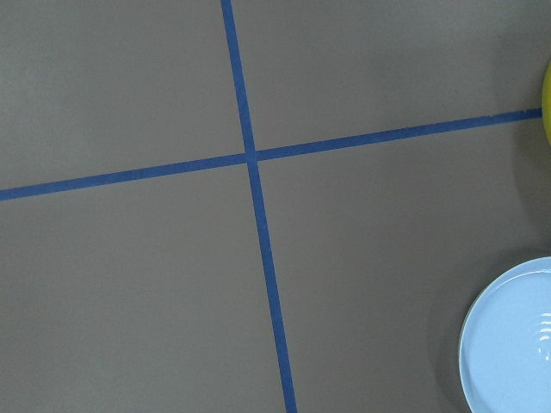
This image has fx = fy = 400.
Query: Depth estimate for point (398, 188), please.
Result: 37.7 centimetres
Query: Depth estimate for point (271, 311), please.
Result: 36.8 centimetres
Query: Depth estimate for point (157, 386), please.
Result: 36.2 centimetres
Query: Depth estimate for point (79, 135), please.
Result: 37.4 centimetres
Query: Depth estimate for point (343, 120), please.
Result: 38.0 centimetres
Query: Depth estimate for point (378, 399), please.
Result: 36.5 centimetres
